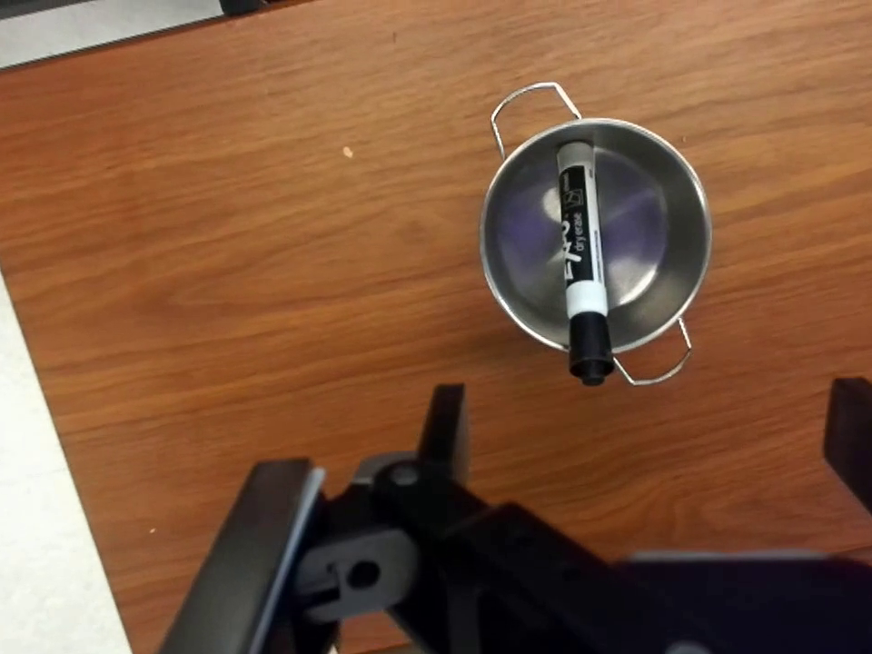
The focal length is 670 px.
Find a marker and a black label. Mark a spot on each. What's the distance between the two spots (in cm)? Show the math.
Marker: at (592, 360), depth ≈ 27.4 cm
Black label: at (572, 178), depth ≈ 30.1 cm
Offset in the image plane ≈ 8.1 cm
Depth offset = 30.1 - 27.4 = 2.7 cm
Total distance = √(offset in the image plane² + depth offset²) = √(8.1² + 2.7²) = 8.5 cm
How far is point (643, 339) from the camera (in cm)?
29.6
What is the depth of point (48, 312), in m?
0.342
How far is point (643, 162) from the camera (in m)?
0.300
